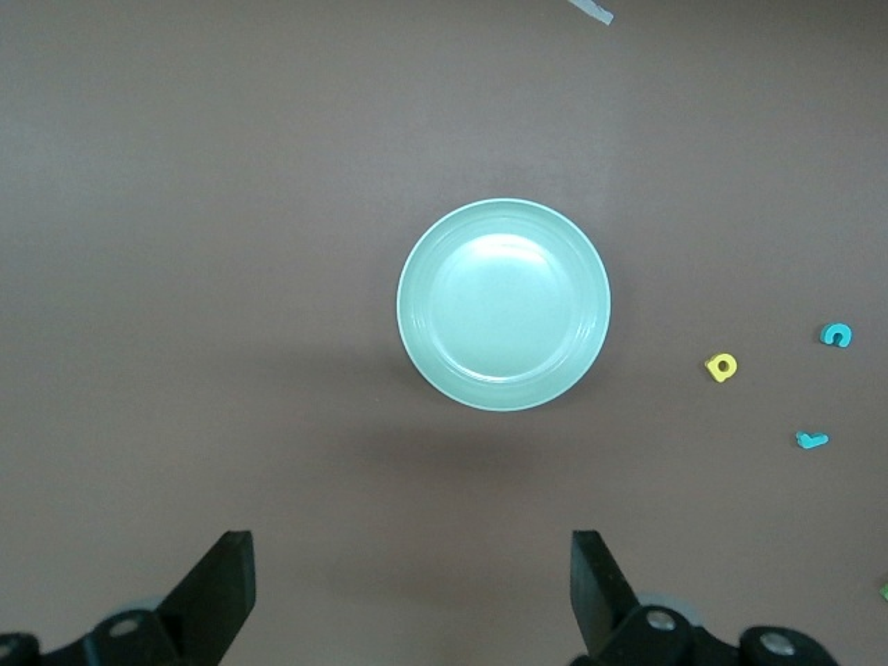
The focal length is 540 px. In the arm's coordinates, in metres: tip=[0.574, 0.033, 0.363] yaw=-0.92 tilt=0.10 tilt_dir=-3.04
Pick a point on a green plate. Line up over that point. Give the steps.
Green plate: pixel (502, 307)
Where the gripper would land: (456, 339)
Offset right in the image ≈ 0.044 m
Offset up in the image ≈ 0.030 m
Image right, in the arm's axes = (cos(yaw), sin(yaw)) = (cos(-0.92), sin(-0.92)) = (0.606, -0.796)
Image up, in the arm's axes = (-sin(yaw), cos(yaw)) = (0.796, 0.606)
Move = offset right × image right + offset up × image up = 0.044 × (0.606, -0.796) + 0.030 × (0.796, 0.606) = (0.051, -0.017) m
Target = tip + move = (0.574, 0.033) + (0.051, -0.017) = (0.625, 0.016) m
Distance to move = √(0.051² + (-0.017)²) = 0.054 m
Lined up before moving (within 0.02 m)? 0.054 ≥ 0.02, so no
